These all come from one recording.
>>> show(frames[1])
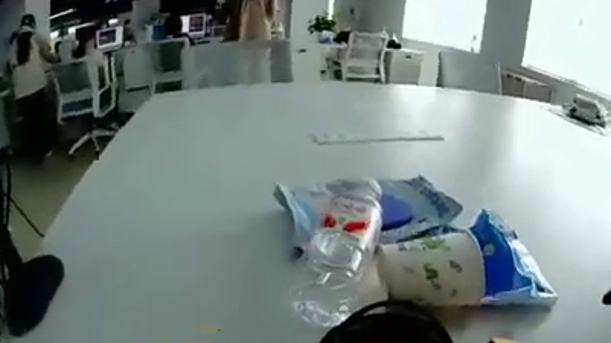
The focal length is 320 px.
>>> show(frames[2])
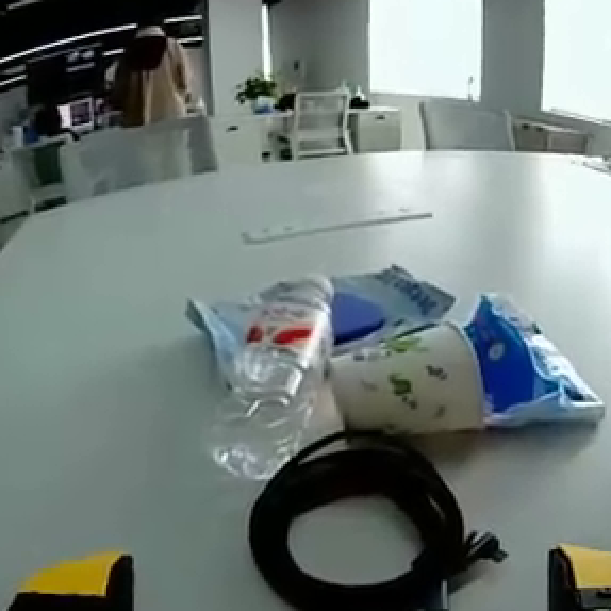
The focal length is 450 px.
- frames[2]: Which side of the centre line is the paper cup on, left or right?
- right
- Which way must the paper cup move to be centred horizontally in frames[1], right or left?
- left
